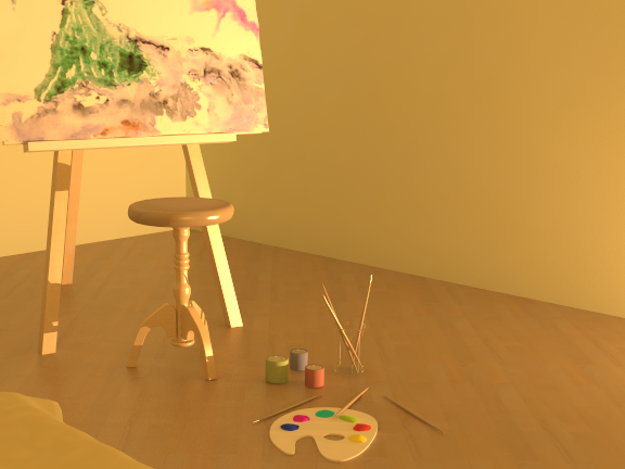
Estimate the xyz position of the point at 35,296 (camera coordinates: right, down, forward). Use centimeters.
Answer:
(-120, 27, 409)

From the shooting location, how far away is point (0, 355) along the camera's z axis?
3282 mm

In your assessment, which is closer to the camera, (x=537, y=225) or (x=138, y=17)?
(x=138, y=17)

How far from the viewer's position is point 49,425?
1565mm

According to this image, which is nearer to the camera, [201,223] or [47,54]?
[201,223]

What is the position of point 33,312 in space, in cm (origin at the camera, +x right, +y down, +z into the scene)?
(-114, 32, 385)

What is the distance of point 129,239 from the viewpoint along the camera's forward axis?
5.40 metres

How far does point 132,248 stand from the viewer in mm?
5162

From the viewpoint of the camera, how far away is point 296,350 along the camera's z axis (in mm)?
3238

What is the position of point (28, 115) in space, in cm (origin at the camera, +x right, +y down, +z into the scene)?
(-98, -41, 324)

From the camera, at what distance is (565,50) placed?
13.0 ft

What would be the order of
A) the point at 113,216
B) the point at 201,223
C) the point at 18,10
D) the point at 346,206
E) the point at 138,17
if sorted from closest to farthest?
1. the point at 201,223
2. the point at 18,10
3. the point at 138,17
4. the point at 346,206
5. the point at 113,216

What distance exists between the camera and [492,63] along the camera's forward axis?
4.20 m

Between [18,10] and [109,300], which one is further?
[109,300]

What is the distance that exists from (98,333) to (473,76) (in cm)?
197

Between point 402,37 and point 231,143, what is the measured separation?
131 cm

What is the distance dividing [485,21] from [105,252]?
225 cm

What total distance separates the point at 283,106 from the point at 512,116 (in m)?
1.37

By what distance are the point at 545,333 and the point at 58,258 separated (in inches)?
71.7

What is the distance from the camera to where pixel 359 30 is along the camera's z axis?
4.67 metres

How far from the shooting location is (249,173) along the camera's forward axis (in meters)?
5.34

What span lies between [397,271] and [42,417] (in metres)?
3.21

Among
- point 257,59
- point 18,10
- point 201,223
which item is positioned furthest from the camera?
point 257,59
